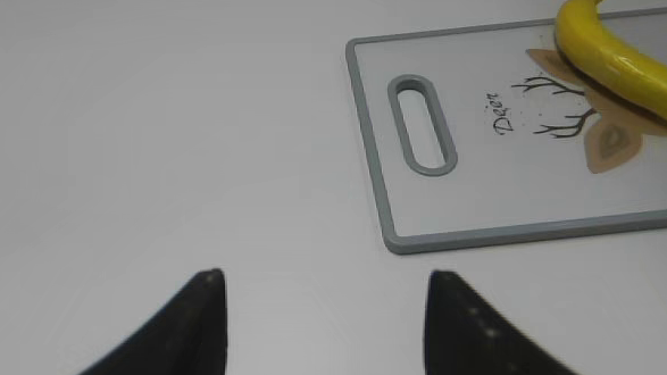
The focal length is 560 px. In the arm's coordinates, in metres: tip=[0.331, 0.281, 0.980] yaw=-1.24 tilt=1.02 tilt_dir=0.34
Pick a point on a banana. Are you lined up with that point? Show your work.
Banana: pixel (643, 81)
Spot straight below the gripper: below the image
Error right in the image ≈ 0.240 m
Error up in the image ≈ 0.261 m
Image right, in the arm's axes = (cos(yaw), sin(yaw)) = (cos(-1.24), sin(-1.24)) = (0.325, -0.946)
Image up, in the arm's axes = (-sin(yaw), cos(yaw)) = (0.946, 0.325)
Move = error right * image right + error up * image up = 0.240 * (0.325, -0.946) + 0.261 * (0.946, 0.325) = (0.325, -0.142) m
Target = tip + move = (0.331, 0.281) + (0.325, -0.142) = (0.656, 0.139) m
Distance to move = sqrt(0.325^2 + (-0.142)^2) = 0.355 m
Lined up (within 0.02 m)? 0.355 >= 0.02, so no
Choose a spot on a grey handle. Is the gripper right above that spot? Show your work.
Grey handle: pixel (416, 83)
Spot straight below the gripper: below the image
Error right in the image ≈ 0.082 m
Error up in the image ≈ 0.304 m
Image right, in the arm's axes = (cos(yaw), sin(yaw)) = (cos(-1.24), sin(-1.24)) = (0.325, -0.946)
Image up, in the arm's axes = (-sin(yaw), cos(yaw)) = (0.946, 0.325)
Move = error right * image right + error up * image up = 0.082 * (0.325, -0.946) + 0.304 * (0.946, 0.325) = (0.314, 0.021) m
Target = tip + move = (0.331, 0.281) + (0.314, 0.021) = (0.645, 0.302) m
Distance to move = sqrt(0.314^2 + 0.021^2) = 0.315 m
Lined up (within 0.02 m)? 0.315 >= 0.02, so no
